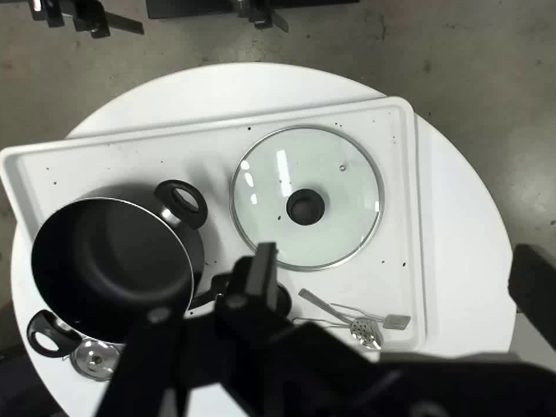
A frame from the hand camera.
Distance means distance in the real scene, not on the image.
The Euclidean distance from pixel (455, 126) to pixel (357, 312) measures 0.817 m.
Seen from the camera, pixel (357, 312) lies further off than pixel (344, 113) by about 0.107 m.
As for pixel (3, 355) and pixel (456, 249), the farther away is pixel (3, 355).
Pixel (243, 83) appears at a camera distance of 0.647 m.
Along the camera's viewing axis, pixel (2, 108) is 1.456 m out.
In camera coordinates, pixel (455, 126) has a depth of 1.295 m.
